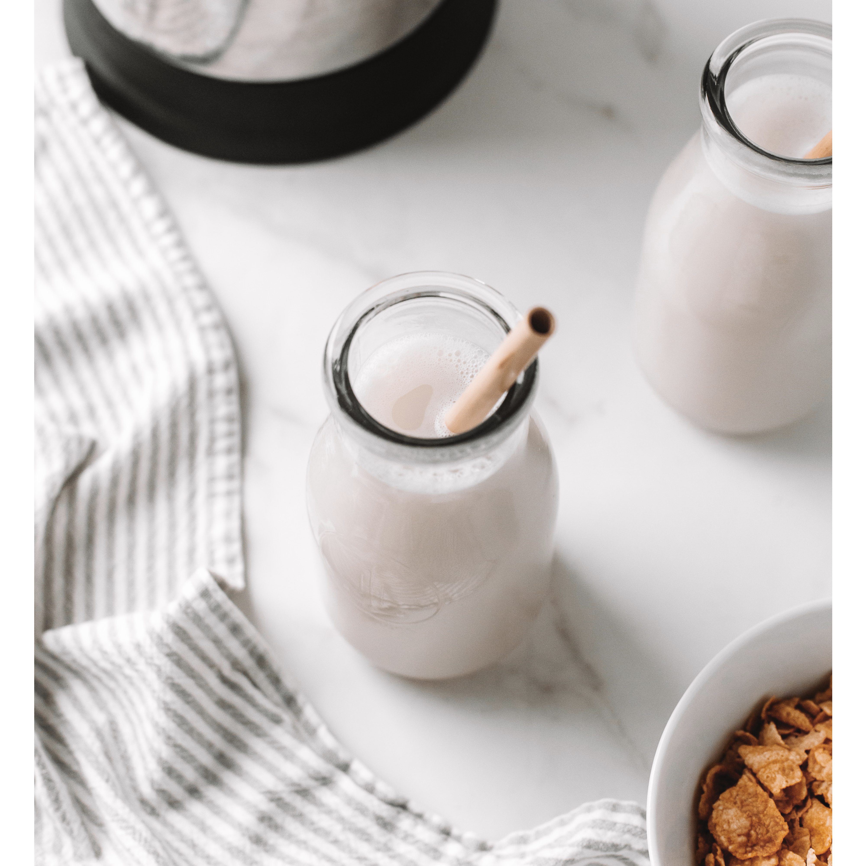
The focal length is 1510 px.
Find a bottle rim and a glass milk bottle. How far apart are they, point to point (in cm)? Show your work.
Bottle rim: pixel (390, 436), depth ≈ 37.5 cm
Glass milk bottle: pixel (745, 238), depth ≈ 43.8 cm
Offset in the image plane ≈ 11.6 cm
Depth offset = 43.8 - 37.5 = 6.3 cm
Distance = √(offset in the image plane² + depth offset²) = √(11.6² + 6.3²) = 13.2 cm
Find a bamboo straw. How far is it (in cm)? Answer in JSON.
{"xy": [501, 370], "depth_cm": 36.1}
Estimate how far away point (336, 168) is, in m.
0.571
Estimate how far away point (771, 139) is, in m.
0.445
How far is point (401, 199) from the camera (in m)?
0.565
